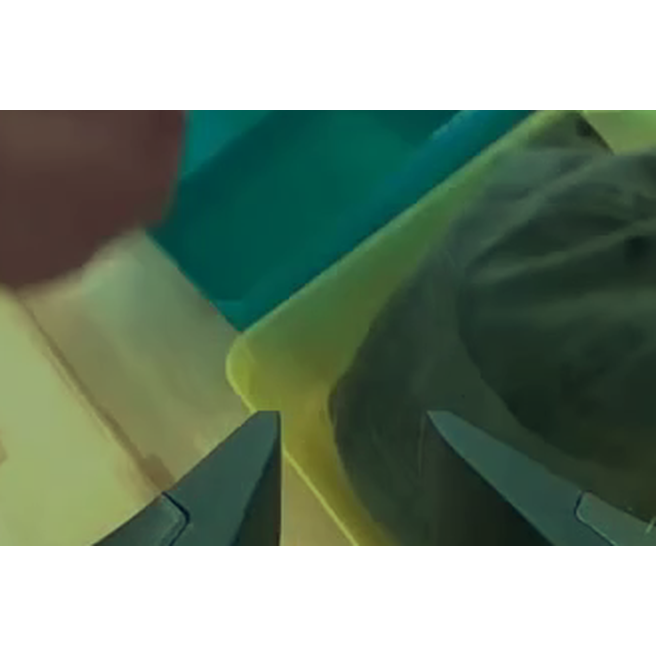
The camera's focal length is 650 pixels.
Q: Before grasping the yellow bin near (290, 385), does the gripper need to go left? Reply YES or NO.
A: YES
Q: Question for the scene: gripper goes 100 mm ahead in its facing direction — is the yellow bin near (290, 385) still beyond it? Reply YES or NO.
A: YES
